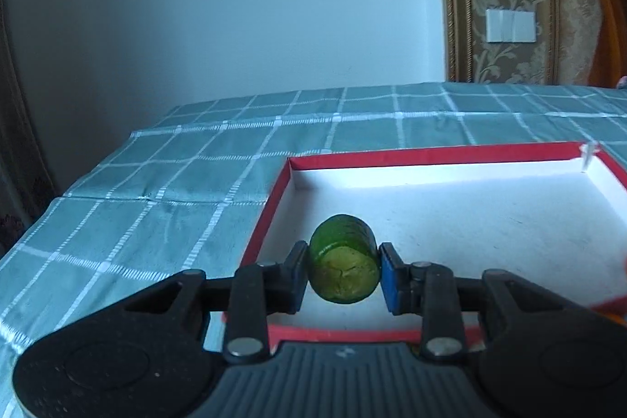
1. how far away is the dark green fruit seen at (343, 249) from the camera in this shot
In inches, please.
4.8
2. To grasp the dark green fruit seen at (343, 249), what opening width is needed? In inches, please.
1.0
